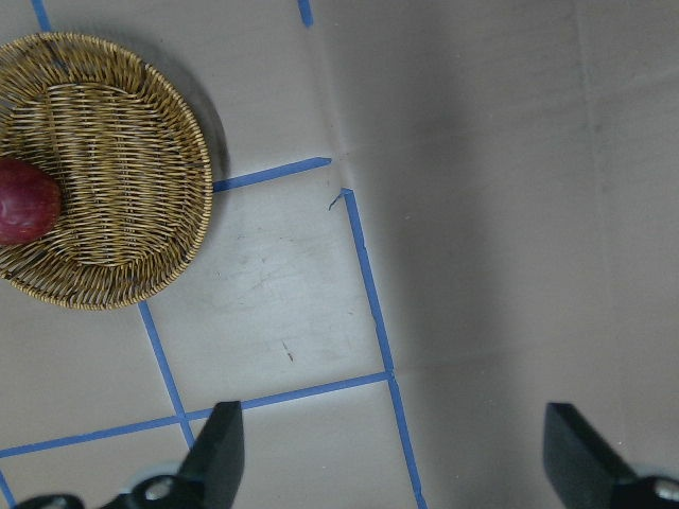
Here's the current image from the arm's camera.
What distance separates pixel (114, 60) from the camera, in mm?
It's 430 millimetres away.

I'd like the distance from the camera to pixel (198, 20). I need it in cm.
Close to 44.8 centimetres.

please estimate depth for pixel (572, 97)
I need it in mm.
Approximately 460 millimetres.

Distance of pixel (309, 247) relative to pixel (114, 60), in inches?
approx 9.5 inches

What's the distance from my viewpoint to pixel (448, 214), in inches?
Close to 19.1 inches.

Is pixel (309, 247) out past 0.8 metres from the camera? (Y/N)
N

